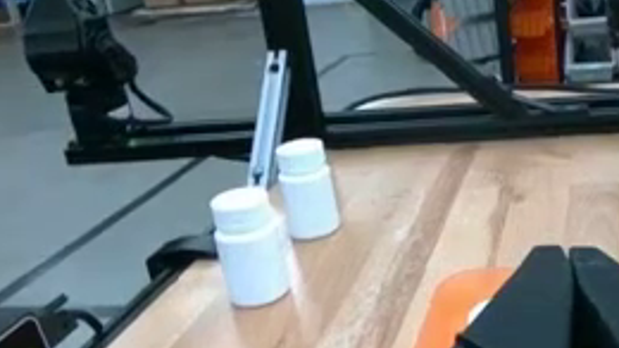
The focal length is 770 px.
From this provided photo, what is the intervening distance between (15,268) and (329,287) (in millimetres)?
2486

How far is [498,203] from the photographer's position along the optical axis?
607 mm

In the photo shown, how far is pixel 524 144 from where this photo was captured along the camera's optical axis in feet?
2.364

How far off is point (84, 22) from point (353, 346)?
0.521 metres

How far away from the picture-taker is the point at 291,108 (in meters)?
0.810

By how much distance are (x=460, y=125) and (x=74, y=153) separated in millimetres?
429

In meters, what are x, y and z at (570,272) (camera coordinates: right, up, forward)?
(0.031, -0.012, 0.088)

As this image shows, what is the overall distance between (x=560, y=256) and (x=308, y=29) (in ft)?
2.368

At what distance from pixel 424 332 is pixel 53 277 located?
2.478 metres

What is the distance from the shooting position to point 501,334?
0.073 m

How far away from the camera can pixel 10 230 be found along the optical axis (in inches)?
124.70

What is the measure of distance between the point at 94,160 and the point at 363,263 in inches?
17.69

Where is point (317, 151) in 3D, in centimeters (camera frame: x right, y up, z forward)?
(0.9, 1.7, 60.0)

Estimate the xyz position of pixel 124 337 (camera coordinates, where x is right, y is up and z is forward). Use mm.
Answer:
(-112, -103, 528)

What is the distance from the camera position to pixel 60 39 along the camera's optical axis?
825 mm

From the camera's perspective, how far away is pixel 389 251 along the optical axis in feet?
1.850

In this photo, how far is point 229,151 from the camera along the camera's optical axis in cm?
86.7

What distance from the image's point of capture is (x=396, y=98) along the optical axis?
3.034ft
